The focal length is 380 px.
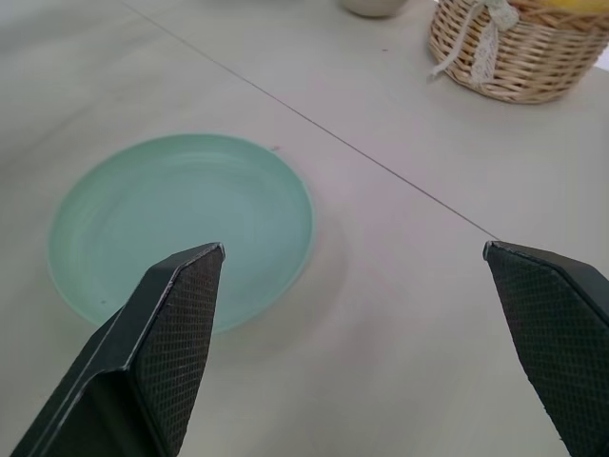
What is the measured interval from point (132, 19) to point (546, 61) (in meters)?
0.52

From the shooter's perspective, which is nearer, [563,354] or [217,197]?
[563,354]

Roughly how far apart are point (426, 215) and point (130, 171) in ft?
0.88

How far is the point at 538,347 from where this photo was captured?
0.08 metres

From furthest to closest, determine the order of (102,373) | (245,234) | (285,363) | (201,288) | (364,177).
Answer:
(364,177) → (245,234) → (285,363) → (201,288) → (102,373)

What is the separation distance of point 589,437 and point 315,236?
0.26 m

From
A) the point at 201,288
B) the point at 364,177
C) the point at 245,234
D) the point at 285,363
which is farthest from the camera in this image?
the point at 364,177

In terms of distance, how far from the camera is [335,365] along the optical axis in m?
0.25

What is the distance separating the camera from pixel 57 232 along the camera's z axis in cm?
28.3

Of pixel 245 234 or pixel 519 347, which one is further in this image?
pixel 245 234

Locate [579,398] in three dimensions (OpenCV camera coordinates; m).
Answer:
(0.050, 0.031, 0.068)

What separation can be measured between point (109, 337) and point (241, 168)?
11.57 inches

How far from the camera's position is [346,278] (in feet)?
0.97

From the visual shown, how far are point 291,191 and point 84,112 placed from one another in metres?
0.24

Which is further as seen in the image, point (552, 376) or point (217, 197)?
point (217, 197)

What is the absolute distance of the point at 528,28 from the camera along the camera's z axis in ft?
1.29

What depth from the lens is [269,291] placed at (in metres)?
0.27

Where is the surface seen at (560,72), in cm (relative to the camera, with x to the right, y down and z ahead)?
(30.1, -17.9, 43.2)

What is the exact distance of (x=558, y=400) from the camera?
0.241 feet

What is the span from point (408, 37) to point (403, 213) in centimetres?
33.3

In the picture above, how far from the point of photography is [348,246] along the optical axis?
1.040 ft

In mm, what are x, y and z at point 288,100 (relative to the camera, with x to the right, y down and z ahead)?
(-13, -147, 434)

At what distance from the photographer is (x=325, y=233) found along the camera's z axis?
32.4 centimetres
